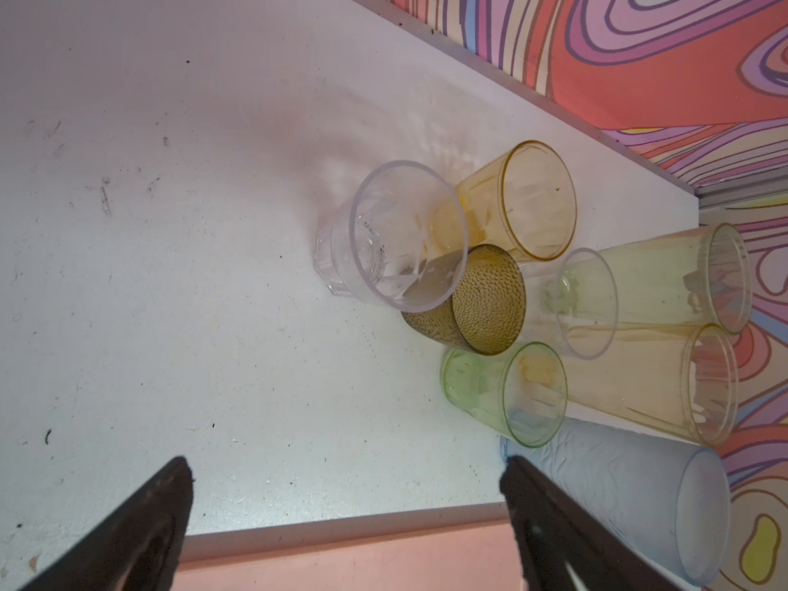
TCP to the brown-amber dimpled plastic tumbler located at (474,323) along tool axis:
13.2 cm
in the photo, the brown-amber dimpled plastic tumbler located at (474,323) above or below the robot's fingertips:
above
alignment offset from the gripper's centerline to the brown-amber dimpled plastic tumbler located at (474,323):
right 9.0 cm, then down 3.4 cm
